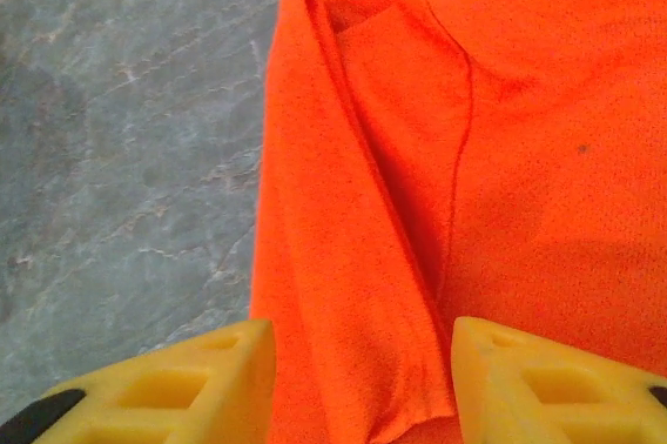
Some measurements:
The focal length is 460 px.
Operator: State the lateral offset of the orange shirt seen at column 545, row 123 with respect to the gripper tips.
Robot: right 5.5 cm
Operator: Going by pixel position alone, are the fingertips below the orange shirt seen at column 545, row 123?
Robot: yes
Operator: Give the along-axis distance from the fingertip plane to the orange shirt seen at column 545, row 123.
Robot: 6.2 cm
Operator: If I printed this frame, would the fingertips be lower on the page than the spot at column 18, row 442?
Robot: no
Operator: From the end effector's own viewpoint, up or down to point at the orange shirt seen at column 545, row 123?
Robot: up
